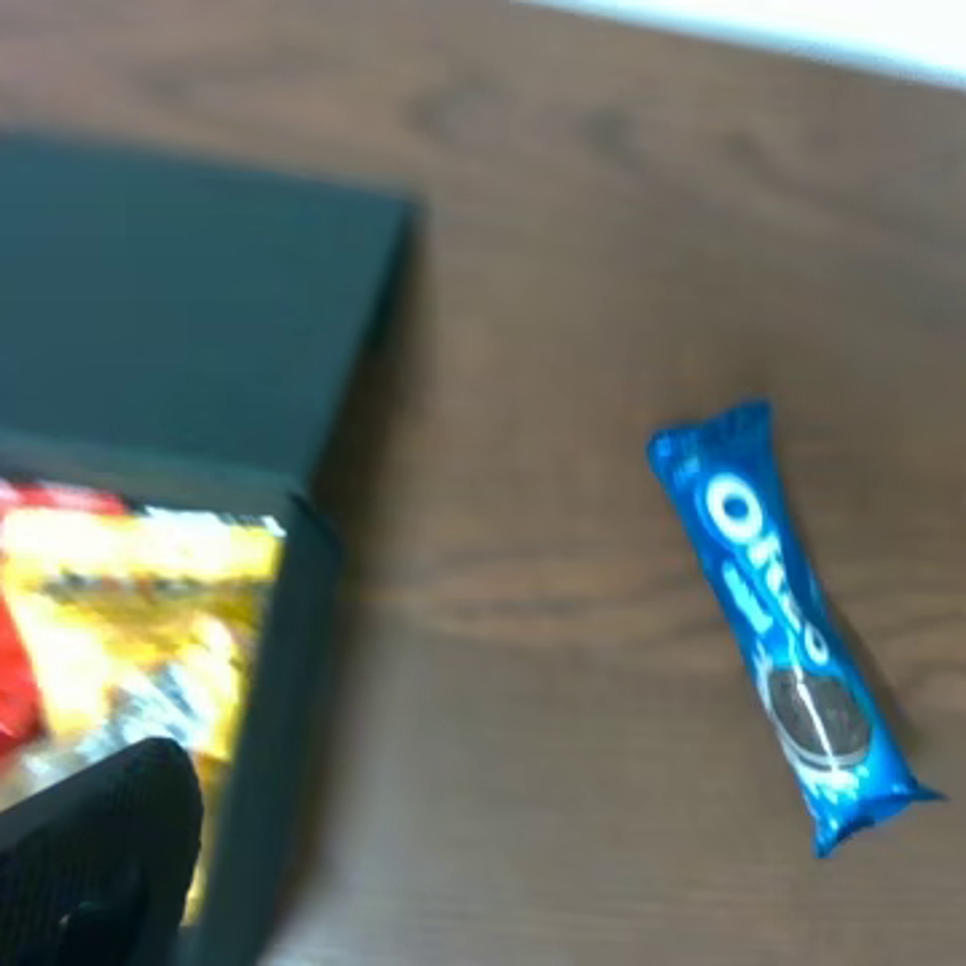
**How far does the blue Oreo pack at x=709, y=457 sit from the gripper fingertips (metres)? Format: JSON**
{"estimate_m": 0.281}

